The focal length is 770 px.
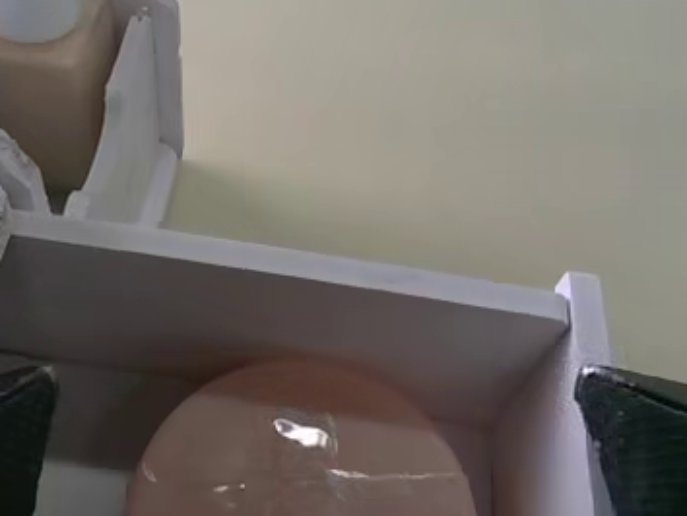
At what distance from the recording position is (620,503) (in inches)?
3.72

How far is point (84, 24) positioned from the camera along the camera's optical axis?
196mm

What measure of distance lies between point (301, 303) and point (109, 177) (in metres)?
0.099

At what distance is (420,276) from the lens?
0.413 feet

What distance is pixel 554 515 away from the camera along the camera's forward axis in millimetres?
120

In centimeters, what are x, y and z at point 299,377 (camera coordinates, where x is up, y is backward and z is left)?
(-1.9, -12.0, 0.7)

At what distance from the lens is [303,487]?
0.368 feet

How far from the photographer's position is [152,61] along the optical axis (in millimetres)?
223

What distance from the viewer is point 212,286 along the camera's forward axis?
115 mm

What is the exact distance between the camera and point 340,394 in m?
0.120

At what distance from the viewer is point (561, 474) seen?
0.121 metres

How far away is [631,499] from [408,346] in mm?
44

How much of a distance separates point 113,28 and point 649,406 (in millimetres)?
178

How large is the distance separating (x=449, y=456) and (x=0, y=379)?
0.217ft

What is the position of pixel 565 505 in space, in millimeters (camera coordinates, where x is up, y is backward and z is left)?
(-37, -117, -33)

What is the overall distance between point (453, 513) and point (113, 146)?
12.8 centimetres

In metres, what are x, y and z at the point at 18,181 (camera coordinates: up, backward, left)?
(0.012, -0.113, 0.050)
